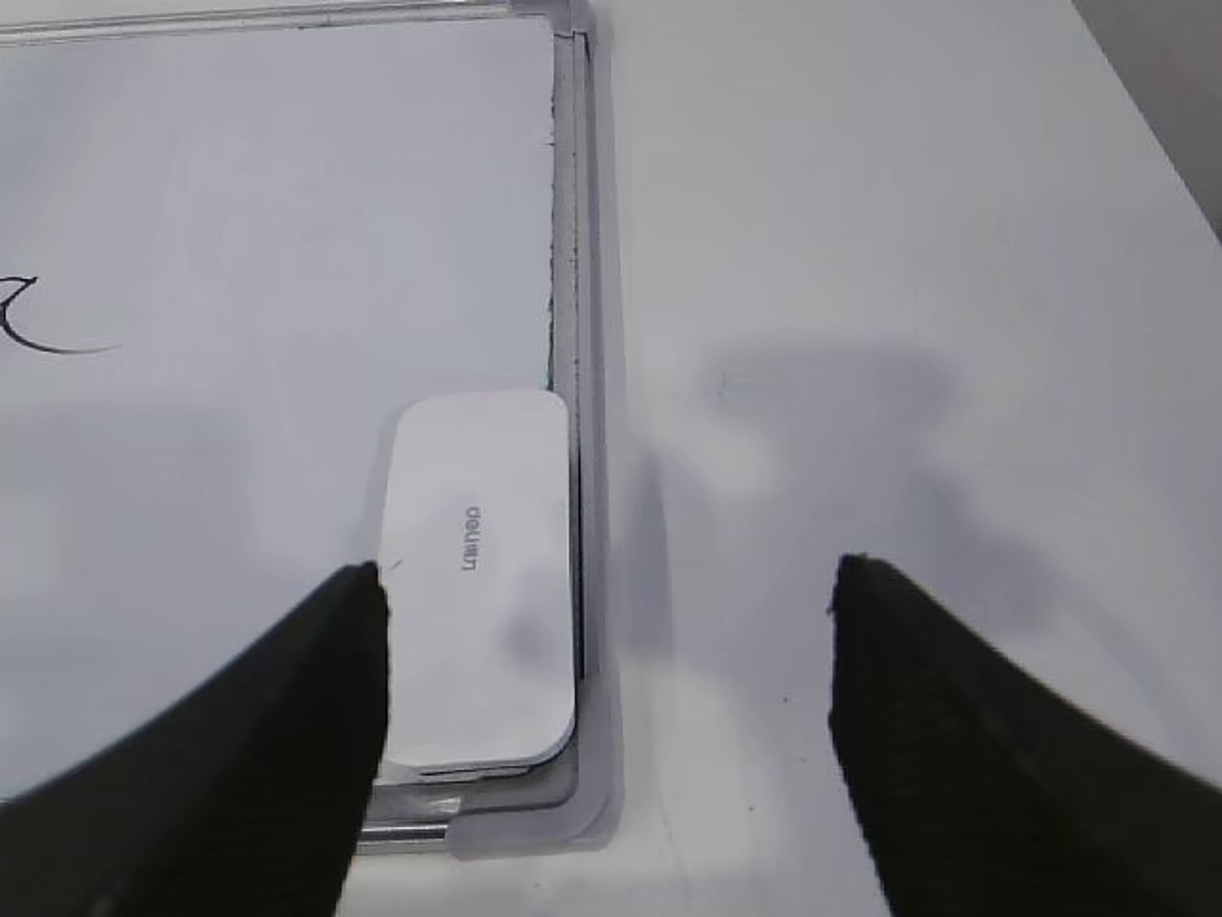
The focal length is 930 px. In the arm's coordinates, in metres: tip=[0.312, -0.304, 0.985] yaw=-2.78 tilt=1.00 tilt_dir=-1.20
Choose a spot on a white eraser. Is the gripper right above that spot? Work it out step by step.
White eraser: pixel (478, 568)
Spot straight below the gripper: (609, 854)
Error right in the picture: about -0.040 m
Error up in the picture: about 0.076 m
Picture right, in the arm's axes = (cos(yaw), sin(yaw)) = (cos(-2.78), sin(-2.78)) = (-0.935, -0.354)
Picture up, in the arm's axes = (-sin(yaw), cos(yaw)) = (0.354, -0.935)
Move = error right * picture right + error up * picture up = -0.040 * (-0.935, -0.354) + 0.076 * (0.354, -0.935) = (0.064, -0.057) m
Goal = tip + move = (0.312, -0.304) + (0.064, -0.057) = (0.376, -0.361) m
Length of the move = sqrt(0.064^2 + (-0.057)^2) = 0.086 m
Lined up (within 0.02 m)? 0.086 >= 0.02, so no
